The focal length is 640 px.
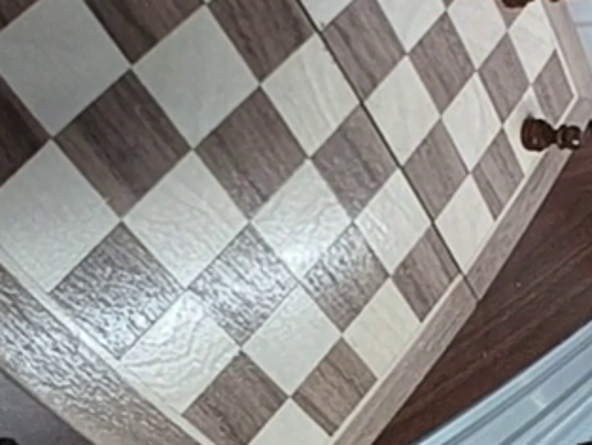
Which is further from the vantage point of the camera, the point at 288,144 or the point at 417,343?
the point at 417,343

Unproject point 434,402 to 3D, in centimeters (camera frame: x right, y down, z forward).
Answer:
(7.0, 9.2, 31.2)

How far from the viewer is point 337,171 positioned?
217mm

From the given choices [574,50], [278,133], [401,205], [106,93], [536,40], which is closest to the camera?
[106,93]

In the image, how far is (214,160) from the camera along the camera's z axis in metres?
0.189

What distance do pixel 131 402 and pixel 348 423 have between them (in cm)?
9.3

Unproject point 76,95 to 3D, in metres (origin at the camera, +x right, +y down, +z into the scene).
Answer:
(-0.059, -0.033, 0.161)

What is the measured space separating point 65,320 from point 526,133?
0.692ft

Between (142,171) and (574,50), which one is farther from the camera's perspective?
(574,50)

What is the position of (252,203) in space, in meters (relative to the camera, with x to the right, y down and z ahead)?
(-0.014, -0.006, 0.200)

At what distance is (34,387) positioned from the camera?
0.168 metres

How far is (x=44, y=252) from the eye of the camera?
0.537 feet

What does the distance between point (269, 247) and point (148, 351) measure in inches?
2.02

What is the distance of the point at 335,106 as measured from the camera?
0.212m

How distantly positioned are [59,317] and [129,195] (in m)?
0.040

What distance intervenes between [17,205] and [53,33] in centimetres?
4.6

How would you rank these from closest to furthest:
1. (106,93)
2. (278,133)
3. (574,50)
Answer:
(106,93)
(278,133)
(574,50)

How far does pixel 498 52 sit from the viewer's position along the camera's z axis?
26.0cm

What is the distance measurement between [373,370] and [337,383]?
0.018m

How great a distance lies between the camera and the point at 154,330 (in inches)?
7.38

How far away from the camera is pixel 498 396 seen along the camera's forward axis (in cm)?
34.8

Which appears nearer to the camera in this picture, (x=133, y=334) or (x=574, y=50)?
(x=133, y=334)

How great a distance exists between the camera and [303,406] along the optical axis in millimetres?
227
